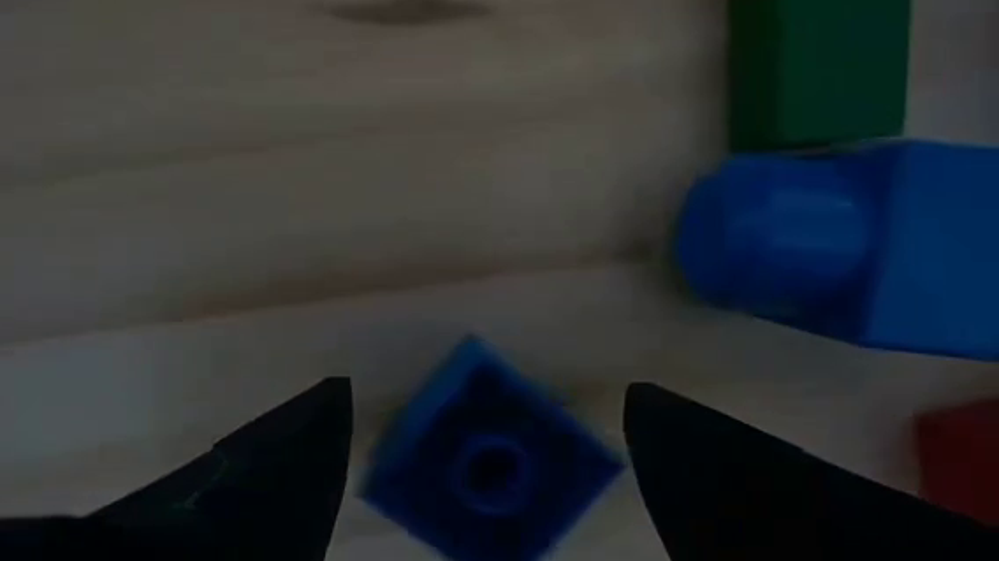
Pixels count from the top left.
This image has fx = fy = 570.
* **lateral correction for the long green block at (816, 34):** right
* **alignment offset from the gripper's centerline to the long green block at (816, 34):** right 53 millimetres / up 65 millimetres
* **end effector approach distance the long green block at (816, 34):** 9 millimetres
